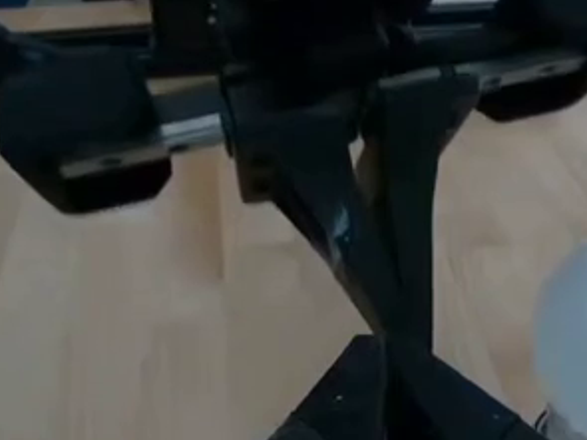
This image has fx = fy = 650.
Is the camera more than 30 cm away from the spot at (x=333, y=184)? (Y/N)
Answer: N.
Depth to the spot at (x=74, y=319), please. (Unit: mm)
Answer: 353 mm.
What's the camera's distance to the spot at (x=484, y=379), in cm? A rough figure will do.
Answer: 31 cm.
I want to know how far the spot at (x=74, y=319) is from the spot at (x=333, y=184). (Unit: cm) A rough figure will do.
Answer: 22 cm.
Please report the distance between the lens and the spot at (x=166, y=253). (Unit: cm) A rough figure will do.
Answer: 39 cm.
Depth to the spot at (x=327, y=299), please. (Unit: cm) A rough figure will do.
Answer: 36 cm.
